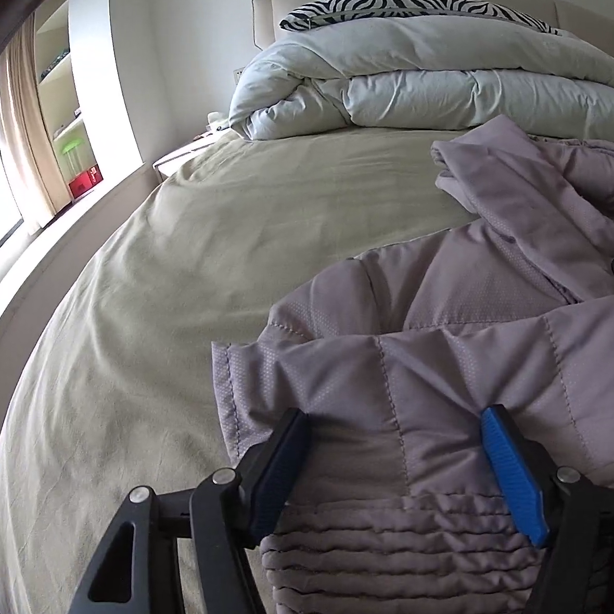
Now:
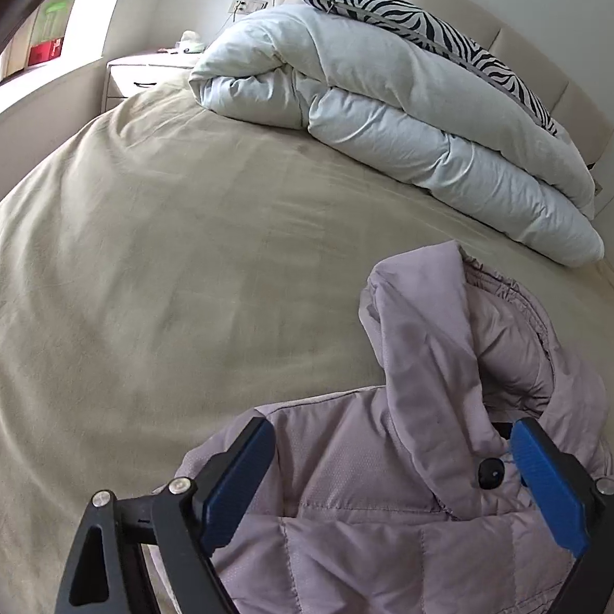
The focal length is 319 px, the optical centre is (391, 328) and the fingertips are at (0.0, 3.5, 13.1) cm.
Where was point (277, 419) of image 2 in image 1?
[366, 257]
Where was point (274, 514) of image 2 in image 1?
[367, 332]
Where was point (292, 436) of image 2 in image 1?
[384, 266]
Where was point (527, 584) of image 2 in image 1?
out of view
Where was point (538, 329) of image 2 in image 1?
out of view
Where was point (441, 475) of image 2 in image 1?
[560, 257]
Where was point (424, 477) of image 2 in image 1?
[539, 263]
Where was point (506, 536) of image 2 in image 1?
out of view
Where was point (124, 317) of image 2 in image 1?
[220, 256]
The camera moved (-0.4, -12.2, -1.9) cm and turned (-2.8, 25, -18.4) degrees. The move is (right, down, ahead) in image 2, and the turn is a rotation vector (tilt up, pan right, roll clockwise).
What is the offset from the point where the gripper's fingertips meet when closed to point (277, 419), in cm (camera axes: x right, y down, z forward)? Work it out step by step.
Same point in image 1: (366, 257)
Lens distortion: small
With the camera's turn undone = (366, 257) rotated by (2.8, -25, 18.4) degrees = (244, 201)
Shift in y = 201 - 419 = -218 px
Pixels from centre = 201 - 328 = -127 px
Depth = (focal length · move down - pixels from centre · move ahead) / shift = (319 · (-12.2) - (-127) · (-1.9)) / (-218) = (-3891.8 - 241.3) / (-218) = -4133.1 / (-218) = 19.0 cm
Right of the camera ≈ -7.3 cm
Down from the camera ≈ 5.8 cm
Offset = (right, down, depth) - fingertips = (-7.3, 5.8, 19.0) - (0.0, 3.5, 13.1) = (-7.3, 2.3, 5.9) cm
If I closed now, would that point be between the fingertips? no
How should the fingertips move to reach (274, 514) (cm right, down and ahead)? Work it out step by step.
Same point in image 1: (367, 332)
Lens distortion: too large to triangulate
Estimated depth ≈ 14.6 cm
Right of the camera ≈ -6.4 cm
Down from the camera ≈ 10.2 cm
Offset = (right, down, depth) - fingertips = (-6.4, 10.2, 14.6) - (0.0, 3.5, 13.1) = (-6.4, 6.7, 1.5) cm
If I closed now, would that point be between the fingertips? no
